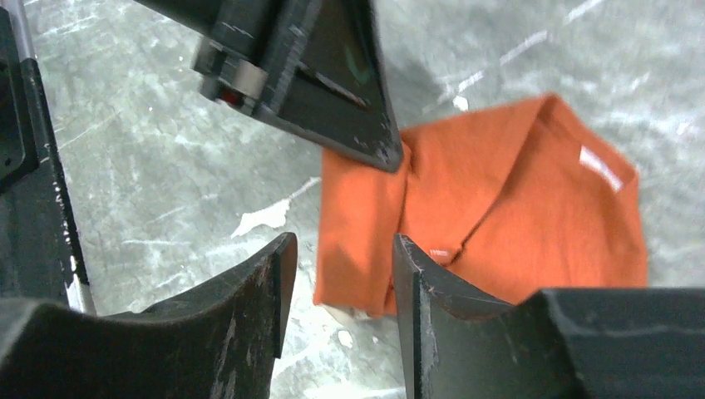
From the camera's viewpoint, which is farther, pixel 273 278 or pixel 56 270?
pixel 56 270

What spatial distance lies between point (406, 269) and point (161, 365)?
0.07m

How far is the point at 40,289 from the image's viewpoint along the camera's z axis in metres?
0.24

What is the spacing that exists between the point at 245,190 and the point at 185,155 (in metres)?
0.06

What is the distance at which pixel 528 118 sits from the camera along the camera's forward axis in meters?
0.17

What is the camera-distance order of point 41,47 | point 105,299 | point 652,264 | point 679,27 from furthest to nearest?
point 41,47, point 105,299, point 679,27, point 652,264

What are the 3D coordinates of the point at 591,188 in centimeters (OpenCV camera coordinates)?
(11.0, -0.5, 17.0)

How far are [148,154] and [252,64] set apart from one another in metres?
0.17

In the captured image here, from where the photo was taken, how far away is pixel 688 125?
0.17 m

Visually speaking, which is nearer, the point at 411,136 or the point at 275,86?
the point at 275,86

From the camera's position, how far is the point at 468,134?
0.18m

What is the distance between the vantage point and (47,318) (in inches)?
1.38

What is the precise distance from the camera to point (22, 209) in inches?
10.36

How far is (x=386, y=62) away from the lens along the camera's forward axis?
22.4 centimetres

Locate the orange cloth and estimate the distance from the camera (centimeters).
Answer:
(515, 191), 17.5 centimeters

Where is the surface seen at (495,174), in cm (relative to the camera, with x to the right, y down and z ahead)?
(6.4, -1.1, 17.0)

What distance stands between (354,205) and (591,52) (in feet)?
0.51

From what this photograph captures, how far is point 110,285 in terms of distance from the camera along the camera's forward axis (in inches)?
8.90
